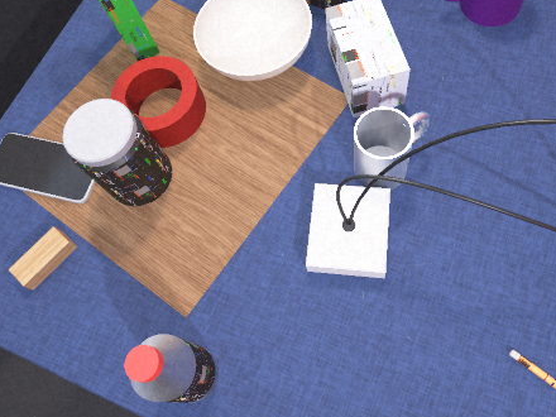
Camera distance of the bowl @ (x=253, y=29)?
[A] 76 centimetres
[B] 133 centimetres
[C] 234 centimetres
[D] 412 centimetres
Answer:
[A] 76 centimetres
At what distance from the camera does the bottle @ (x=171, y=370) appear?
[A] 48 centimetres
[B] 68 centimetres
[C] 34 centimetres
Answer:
[A] 48 centimetres
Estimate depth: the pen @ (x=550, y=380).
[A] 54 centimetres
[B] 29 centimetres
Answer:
[A] 54 centimetres
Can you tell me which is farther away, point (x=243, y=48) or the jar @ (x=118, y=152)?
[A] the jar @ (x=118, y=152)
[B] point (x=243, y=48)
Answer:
[B] point (x=243, y=48)
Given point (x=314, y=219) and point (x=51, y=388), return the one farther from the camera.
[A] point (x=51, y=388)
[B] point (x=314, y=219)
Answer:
[A] point (x=51, y=388)
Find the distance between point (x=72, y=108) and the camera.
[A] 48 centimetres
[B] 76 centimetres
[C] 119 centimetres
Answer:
[B] 76 centimetres
